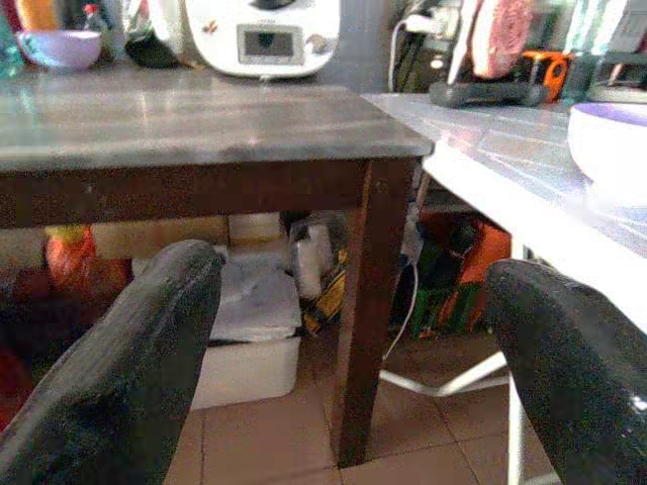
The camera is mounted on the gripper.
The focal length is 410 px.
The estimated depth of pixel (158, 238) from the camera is 0.937 meters.
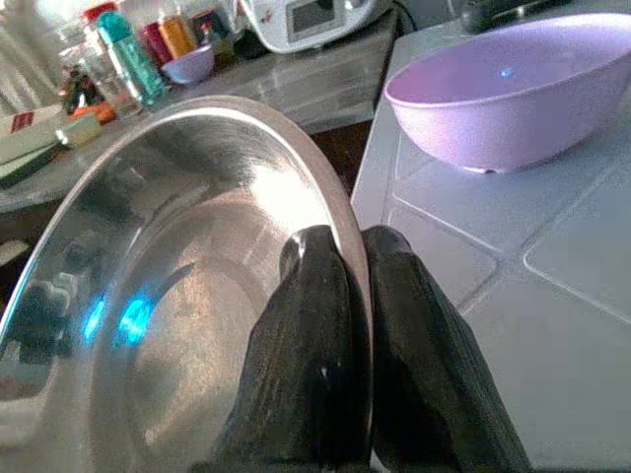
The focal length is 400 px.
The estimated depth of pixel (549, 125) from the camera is 0.195 meters.
